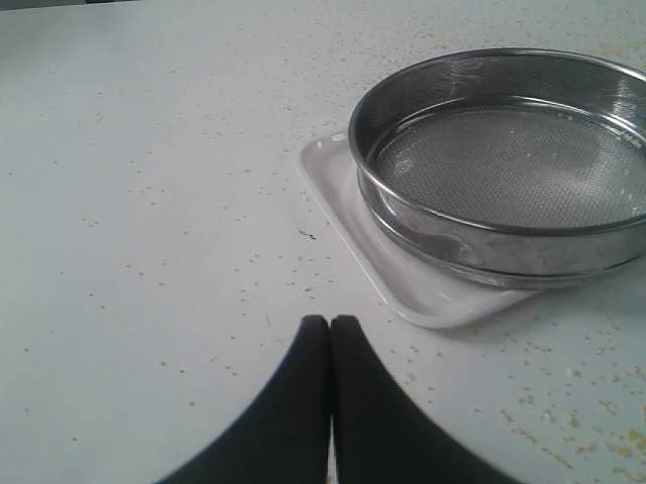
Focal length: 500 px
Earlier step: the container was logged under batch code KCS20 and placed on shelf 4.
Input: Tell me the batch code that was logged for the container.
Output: The batch code was KCS20.
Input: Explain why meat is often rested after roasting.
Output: Resting lets the juices settle back through the meat, so less runs out when it is carved.
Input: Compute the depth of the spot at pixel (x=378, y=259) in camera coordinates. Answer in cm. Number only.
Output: 30.7
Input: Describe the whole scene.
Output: A round metal sieve with a fine mesh sits on a shallow white tray towards the right of a white surface. Small brownish-yellow crumbs or grains are scattered over the surface, most thickly at the lower right. The dark jaws of a gripper reach in from the bottom edge.
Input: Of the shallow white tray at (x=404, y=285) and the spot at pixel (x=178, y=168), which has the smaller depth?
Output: shallow white tray at (x=404, y=285)
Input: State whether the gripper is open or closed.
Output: The gripper looks closed, with its two dark jaws meeting along a thin line.
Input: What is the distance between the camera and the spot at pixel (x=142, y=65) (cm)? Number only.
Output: 53.6
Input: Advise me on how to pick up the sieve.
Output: Grip it by its raised metal rim and keep it level, without pressing on the fine mesh.
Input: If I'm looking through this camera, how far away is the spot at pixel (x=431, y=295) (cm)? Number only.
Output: 28.3
